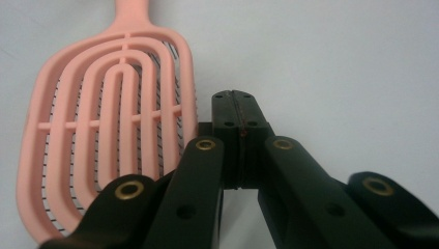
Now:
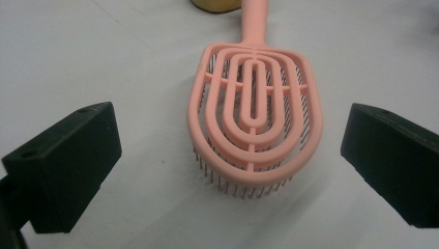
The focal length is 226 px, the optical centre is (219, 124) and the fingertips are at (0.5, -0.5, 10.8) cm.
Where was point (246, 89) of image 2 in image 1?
[102, 130]
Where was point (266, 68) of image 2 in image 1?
[137, 79]
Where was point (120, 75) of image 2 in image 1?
out of view
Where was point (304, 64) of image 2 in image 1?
[182, 59]
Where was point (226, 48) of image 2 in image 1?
[80, 53]
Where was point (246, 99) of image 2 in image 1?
[102, 148]
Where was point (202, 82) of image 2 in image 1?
[33, 143]
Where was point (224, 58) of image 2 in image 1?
[72, 80]
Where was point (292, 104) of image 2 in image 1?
[163, 143]
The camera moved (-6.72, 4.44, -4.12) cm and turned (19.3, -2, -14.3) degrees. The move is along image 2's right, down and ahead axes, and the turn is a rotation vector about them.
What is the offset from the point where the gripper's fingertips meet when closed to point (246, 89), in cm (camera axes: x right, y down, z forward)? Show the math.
In image 1: (102, 130)
Lens distortion: small
Without the rotation = (102, 130) rotated by (-19.3, 2, 14.3) degrees = (99, 178)
Parallax in x = 99 - 246 = -147 px
Pixels from centre = 99 - 219 = -120 px
Depth = (focal length · move right - pixels from centre · move ahead) / parallax = (226 · (-6.72) - (-120) · (-4.12)) / (-147) = (-1518.72 - 494.4) / (-147) = -2013.12 / (-147) = 13.7 cm
Right of the camera = (x - centre x) · depth / focal length = (246 - 219) · 13.7 / 226 = 1.6 cm
Down from the camera = (y - centre y) · depth / focal length = (89 - 124) · 13.7 / 226 = -2.1 cm
From the fingertips = (right, down, depth) - fingertips = (1.6, -2.1, 13.7) - (0.5, -0.5, 10.8) = (1.1, -1.6, 2.9) cm
Would closing now pinch that exact spot? no
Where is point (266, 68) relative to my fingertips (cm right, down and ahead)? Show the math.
In image 1: (137, 79)
Lens distortion: small
Without the rotation = (137, 79) rotated by (-19.3, 2, 14.3) degrees = (151, 138)
Parallax in x = 151 - 266 = -115 px
Pixels from centre = 151 - 219 = -68 px
Depth = (focal length · move right - pixels from centre · move ahead) / parallax = (226 · (-6.72) - (-68) · (-4.12)) / (-115) = (-1518.72 - 280.16) / (-115) = -1798.88 / (-115) = 15.6 cm
Right of the camera = (x - centre x) · depth / focal length = (266 - 219) · 15.6 / 226 = 3.2 cm
Down from the camera = (y - centre y) · depth / focal length = (68 - 124) · 15.6 / 226 = -3.9 cm
From the fingertips = (right, down, depth) - fingertips = (3.2, -3.9, 15.6) - (0.5, -0.5, 10.8) = (2.7, -3.4, 4.8) cm
Would closing now pinch that exact spot? no
